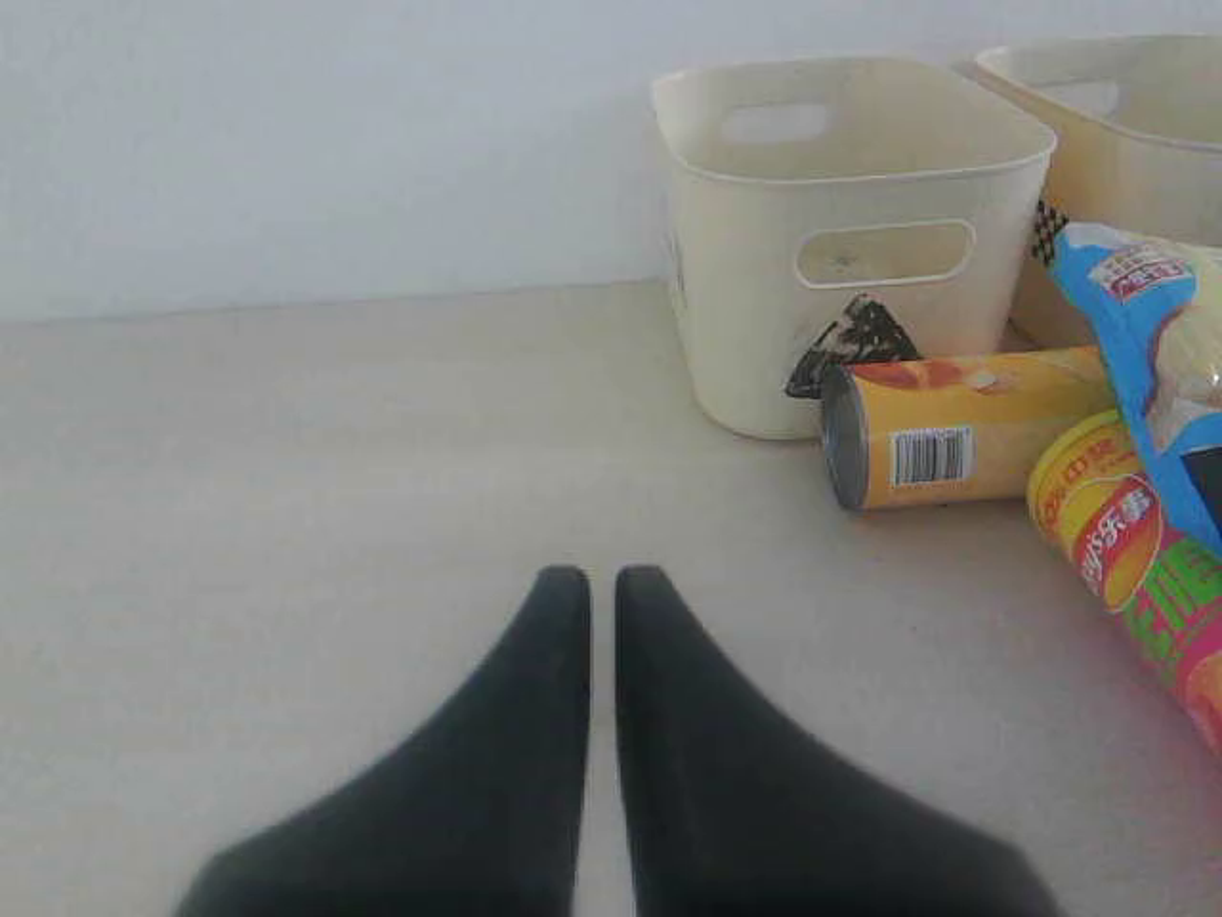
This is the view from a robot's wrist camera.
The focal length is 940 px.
Operator: How much does the yellow tube at (967, 428) measure along its longest side (inches)? Round it. Write numbers in words.
Robot: Four inches.
Operator: Would the yellow tube at (967, 428) go between two walls 1.6 inches apart?
Robot: No.
Operator: Give an estimate of the distance between the pink tube at (1137, 554) and the yellow tube at (967, 428). Use inches. Round it. Write numbers in words.
Robot: Four inches.
